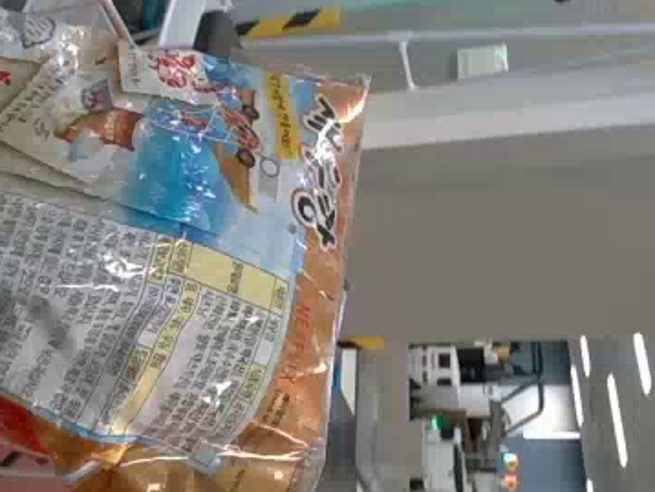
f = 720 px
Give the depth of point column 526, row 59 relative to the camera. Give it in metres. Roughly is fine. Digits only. 1.7
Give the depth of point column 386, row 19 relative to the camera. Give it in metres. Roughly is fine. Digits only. 2.0
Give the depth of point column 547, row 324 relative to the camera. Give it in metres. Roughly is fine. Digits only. 2.1
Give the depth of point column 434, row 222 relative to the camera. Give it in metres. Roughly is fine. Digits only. 1.8
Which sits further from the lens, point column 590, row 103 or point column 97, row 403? point column 590, row 103
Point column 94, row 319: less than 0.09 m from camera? no
